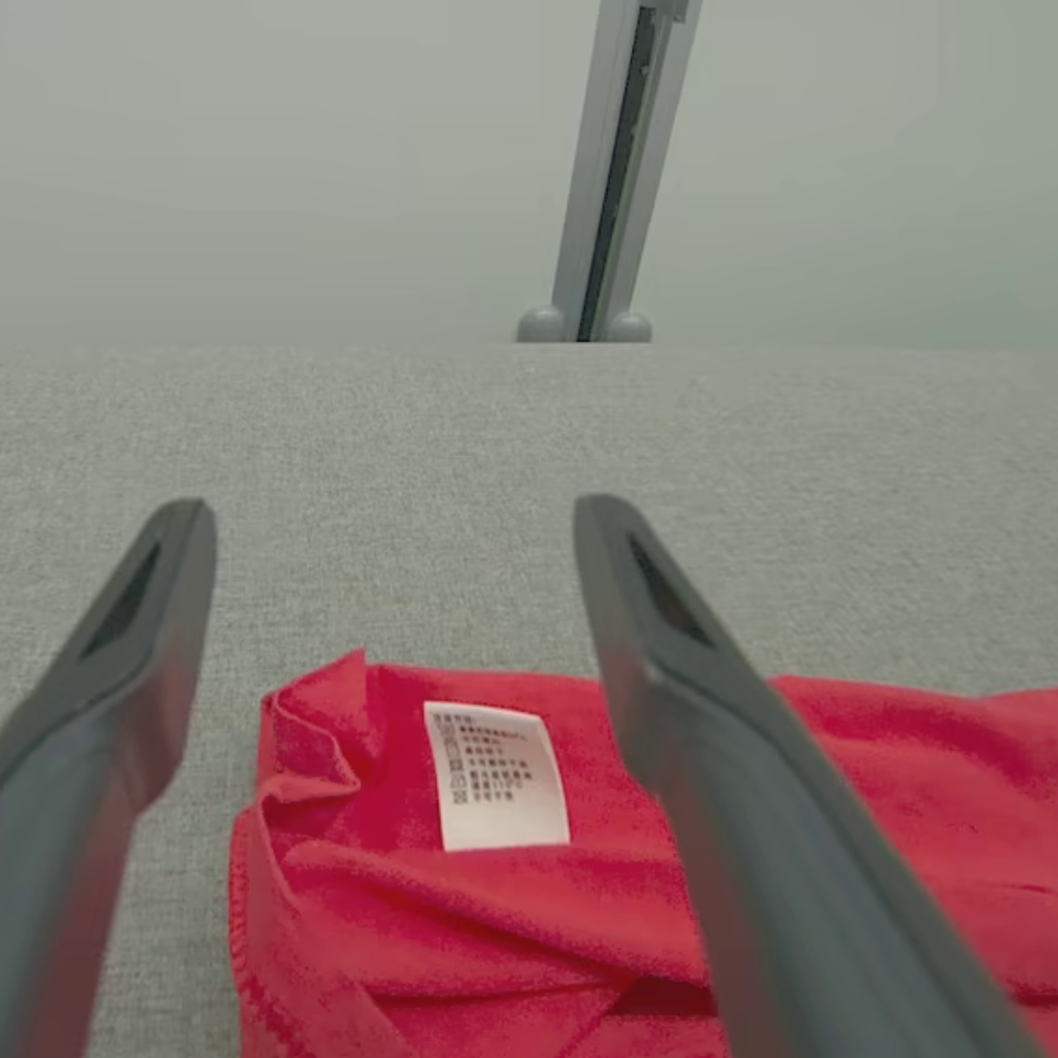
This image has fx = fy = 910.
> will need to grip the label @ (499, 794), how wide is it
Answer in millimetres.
25 mm
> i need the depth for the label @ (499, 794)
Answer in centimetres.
18.9 cm
